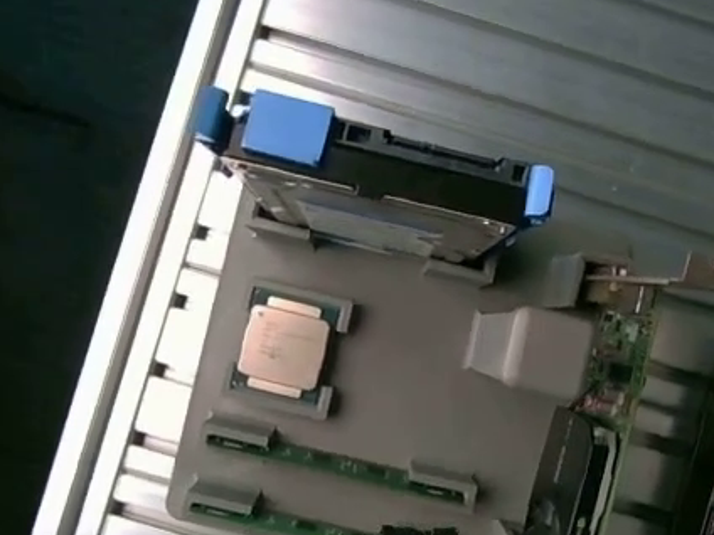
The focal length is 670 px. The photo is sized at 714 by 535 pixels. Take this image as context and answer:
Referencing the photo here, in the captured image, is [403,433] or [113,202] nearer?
[403,433]

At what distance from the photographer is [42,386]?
1.214m

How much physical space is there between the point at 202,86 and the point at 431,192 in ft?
0.718

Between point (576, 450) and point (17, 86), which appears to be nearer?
point (576, 450)

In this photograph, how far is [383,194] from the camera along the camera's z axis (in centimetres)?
22.0

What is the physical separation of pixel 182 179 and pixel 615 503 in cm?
30.6

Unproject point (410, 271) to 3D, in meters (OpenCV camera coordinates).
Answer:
(0.030, 0.003, 0.366)

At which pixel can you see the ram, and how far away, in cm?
(339, 466), 34.9 cm

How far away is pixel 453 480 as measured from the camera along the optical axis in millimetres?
337

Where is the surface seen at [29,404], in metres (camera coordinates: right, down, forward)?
(-0.592, 0.249, 1.212)

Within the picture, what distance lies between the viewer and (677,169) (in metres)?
0.376

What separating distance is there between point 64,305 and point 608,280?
1132 mm

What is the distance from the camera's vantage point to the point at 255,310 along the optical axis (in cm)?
35.2

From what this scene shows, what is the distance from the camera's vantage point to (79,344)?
1219 mm

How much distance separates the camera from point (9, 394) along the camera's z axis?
1216 mm

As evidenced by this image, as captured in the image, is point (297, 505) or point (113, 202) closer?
point (297, 505)

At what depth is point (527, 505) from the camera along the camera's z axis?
33.1 centimetres

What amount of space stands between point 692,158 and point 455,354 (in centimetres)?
17.9
